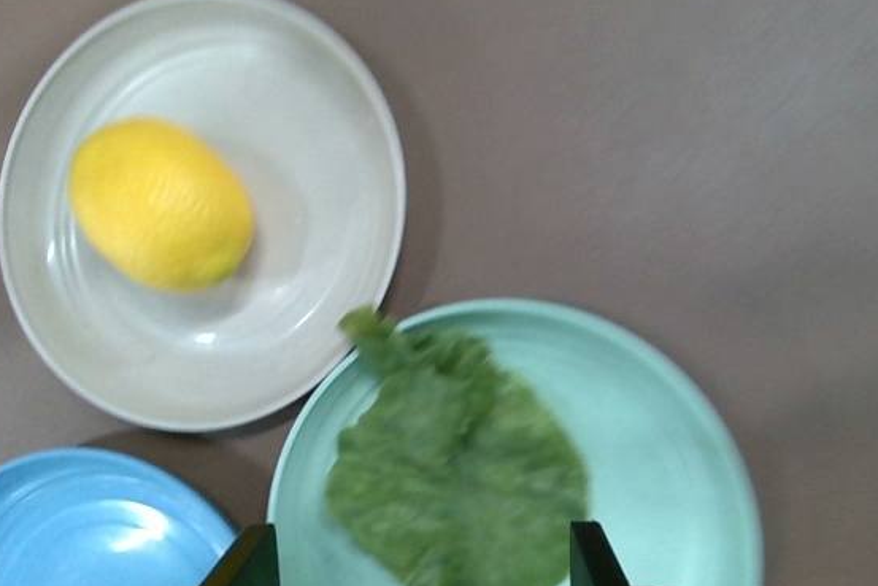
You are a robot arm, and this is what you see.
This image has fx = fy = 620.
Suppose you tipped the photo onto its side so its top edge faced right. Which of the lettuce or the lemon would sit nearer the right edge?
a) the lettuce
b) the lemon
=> b
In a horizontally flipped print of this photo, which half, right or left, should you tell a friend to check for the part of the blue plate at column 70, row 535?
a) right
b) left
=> a
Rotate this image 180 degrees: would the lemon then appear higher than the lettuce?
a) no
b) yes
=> a
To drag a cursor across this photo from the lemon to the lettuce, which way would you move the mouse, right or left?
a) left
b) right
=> b
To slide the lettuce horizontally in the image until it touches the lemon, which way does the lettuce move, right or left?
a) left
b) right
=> a
